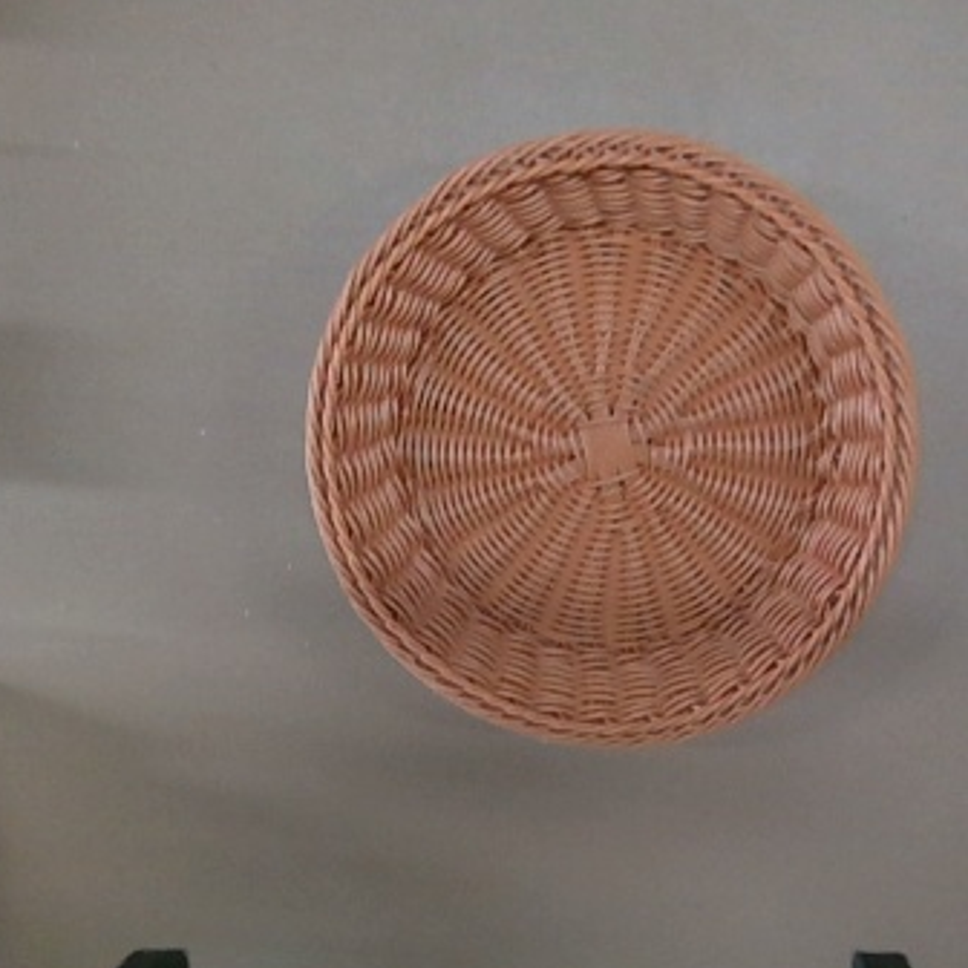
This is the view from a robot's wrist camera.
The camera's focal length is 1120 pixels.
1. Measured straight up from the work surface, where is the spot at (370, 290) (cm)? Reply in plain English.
Its height is 5.0 cm.
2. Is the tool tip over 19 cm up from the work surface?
Yes.
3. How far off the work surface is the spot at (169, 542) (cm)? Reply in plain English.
It's 0.0 cm up.
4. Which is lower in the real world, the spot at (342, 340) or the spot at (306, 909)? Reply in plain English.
It's the spot at (306, 909).
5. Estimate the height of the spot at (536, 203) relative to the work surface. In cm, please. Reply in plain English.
Its height is 3.2 cm.
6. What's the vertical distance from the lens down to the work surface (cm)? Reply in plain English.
The camera is at 59.2 cm.
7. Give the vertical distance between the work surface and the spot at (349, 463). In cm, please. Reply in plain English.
Its height is 4.0 cm.
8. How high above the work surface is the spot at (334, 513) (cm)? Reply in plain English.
Its height is 5.2 cm.
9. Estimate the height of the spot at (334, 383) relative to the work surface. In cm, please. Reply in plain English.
It's 5.0 cm up.
